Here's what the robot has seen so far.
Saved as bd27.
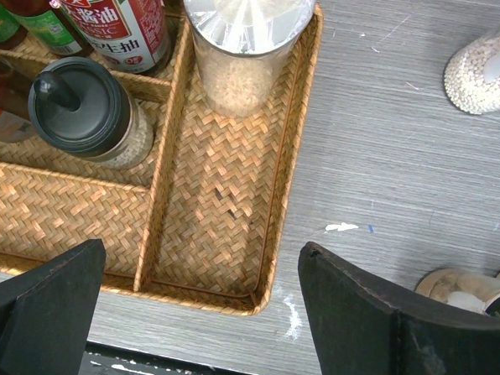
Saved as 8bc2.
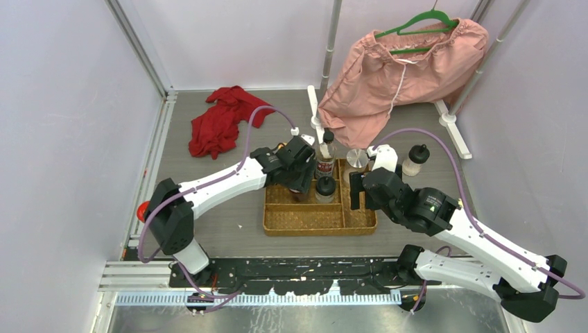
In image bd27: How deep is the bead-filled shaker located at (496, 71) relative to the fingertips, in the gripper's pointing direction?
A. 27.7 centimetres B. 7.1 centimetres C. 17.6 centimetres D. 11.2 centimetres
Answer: C
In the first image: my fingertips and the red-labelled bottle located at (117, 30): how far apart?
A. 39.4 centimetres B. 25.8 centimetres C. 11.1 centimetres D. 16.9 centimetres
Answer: D
